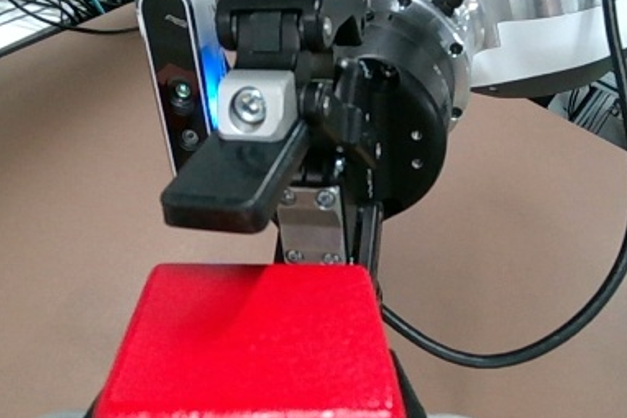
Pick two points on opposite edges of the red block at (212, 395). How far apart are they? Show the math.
Real span ≈ 4.8 cm
Opposite edges: (102, 395), (399, 395)
Span in pixels = 399 - 102 = 297 px
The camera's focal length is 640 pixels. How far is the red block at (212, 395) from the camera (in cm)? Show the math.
Distance = focal length · real span / span in pixels = 640 · 4.8 / 297 = 10.3 cm
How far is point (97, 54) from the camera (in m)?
0.82
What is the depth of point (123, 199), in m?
0.62
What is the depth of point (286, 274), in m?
0.14
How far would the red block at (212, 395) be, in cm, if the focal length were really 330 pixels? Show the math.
Distance = focal length · real span / span in pixels = 330 · 4.8 / 297 = 5.3 cm
